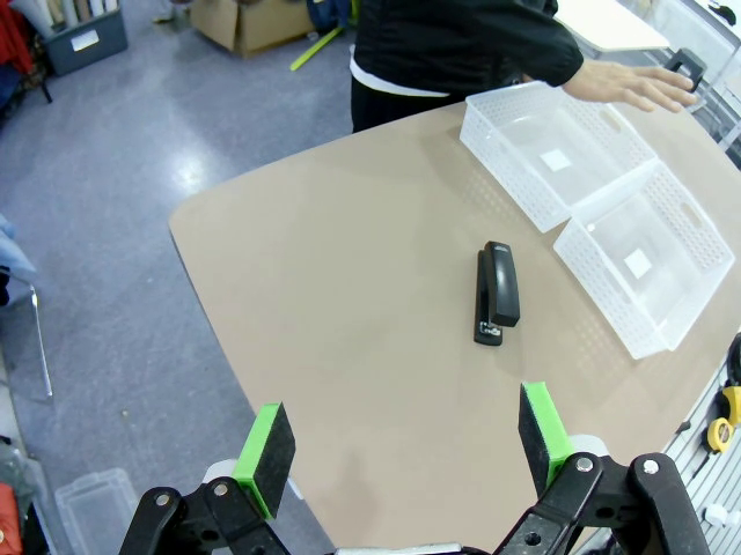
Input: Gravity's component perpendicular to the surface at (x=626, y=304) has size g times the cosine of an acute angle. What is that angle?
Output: 81 degrees
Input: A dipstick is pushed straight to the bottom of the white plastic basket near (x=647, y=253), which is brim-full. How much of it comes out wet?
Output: 72 mm
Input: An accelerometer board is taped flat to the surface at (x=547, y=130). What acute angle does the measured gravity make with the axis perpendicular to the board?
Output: 1 degree
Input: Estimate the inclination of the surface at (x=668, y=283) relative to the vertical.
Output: 89 degrees
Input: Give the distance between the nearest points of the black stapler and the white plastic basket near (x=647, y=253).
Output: 84 mm
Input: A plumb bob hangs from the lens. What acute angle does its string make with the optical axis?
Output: 28 degrees
